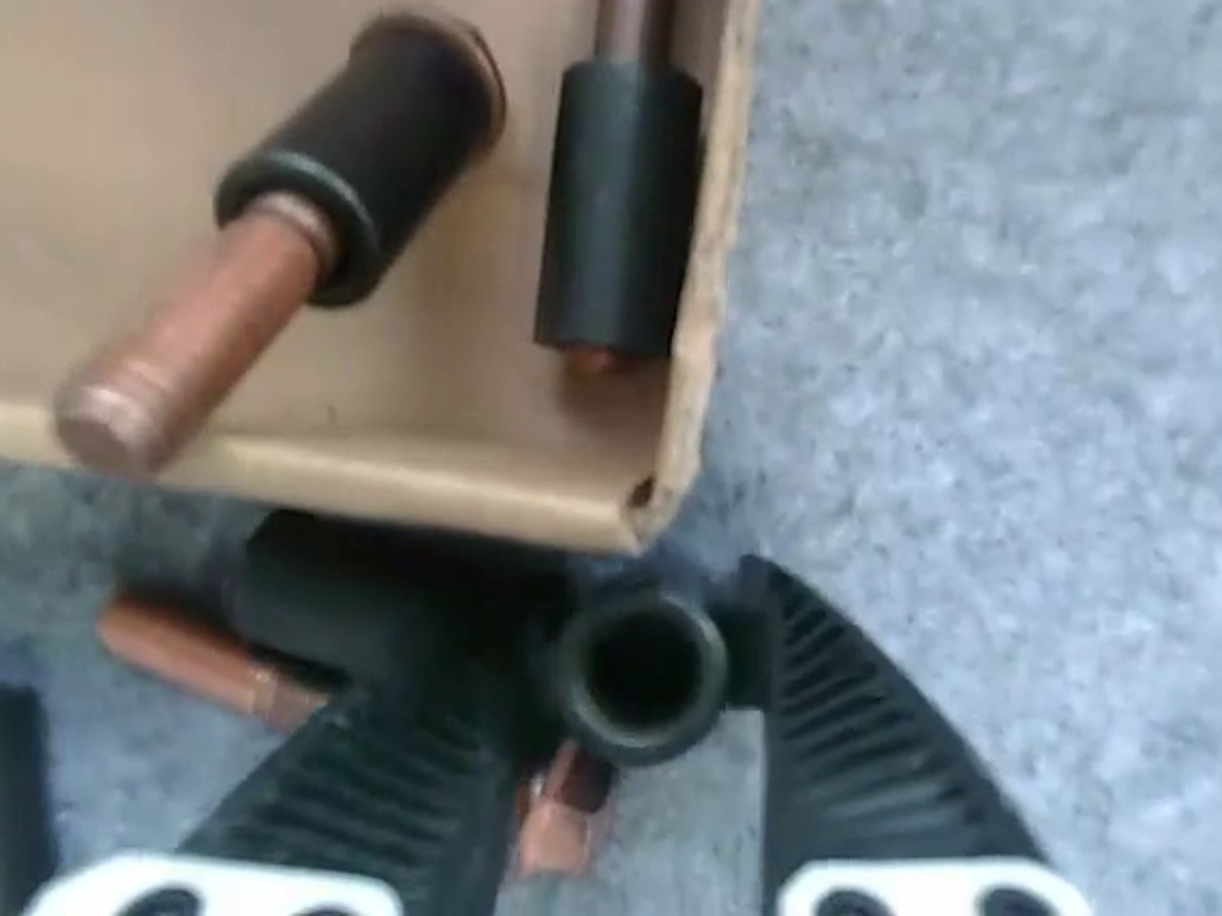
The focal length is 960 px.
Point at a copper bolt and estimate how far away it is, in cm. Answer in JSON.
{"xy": [140, 401], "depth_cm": 7.6}
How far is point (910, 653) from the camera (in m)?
0.12
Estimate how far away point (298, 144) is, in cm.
9.7
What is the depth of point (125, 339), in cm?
8.0
